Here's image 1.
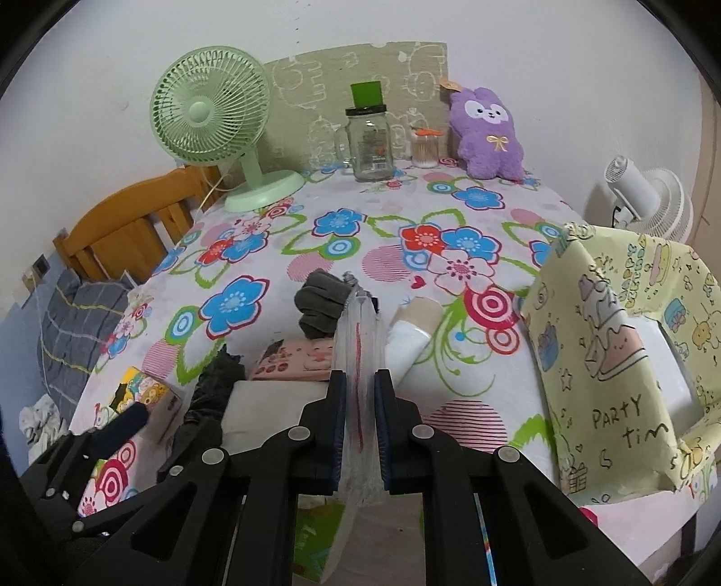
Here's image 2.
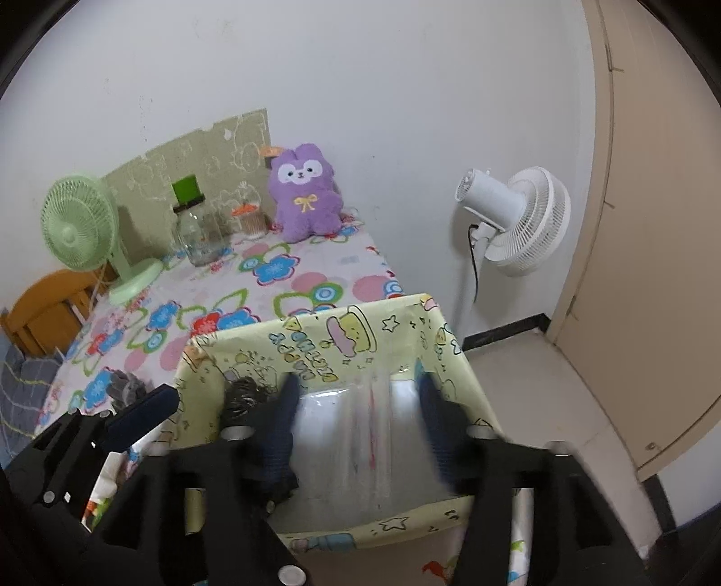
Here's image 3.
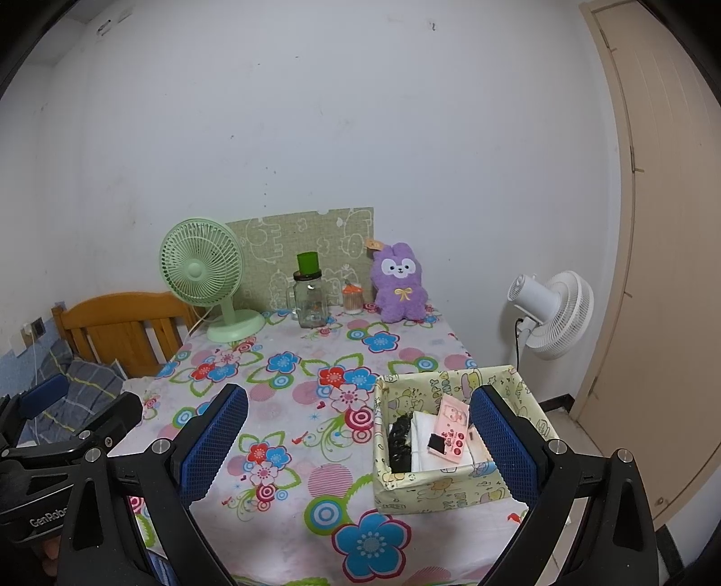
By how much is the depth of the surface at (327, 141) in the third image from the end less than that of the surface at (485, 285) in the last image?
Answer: 12.2 inches.
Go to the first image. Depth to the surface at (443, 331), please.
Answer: About 8.5 inches.
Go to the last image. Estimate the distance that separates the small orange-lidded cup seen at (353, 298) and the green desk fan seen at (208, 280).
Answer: About 14.8 inches.
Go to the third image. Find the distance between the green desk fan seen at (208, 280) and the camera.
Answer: About 21.9 inches.
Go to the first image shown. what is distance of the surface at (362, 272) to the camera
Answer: About 11.1 inches.
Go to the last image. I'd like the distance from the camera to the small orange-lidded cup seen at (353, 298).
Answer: About 29.4 inches.
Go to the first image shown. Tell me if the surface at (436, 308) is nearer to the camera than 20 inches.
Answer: Yes.
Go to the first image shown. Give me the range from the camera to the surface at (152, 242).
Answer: About 26.7 inches.
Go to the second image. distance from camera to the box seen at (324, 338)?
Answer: About 8.2 inches.
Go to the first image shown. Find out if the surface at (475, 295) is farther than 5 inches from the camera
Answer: Yes.
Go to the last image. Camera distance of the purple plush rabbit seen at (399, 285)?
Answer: About 27.4 inches.
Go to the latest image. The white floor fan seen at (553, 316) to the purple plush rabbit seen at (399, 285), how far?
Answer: About 18.7 inches.
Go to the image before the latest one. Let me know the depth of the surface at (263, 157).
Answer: About 21.1 inches.
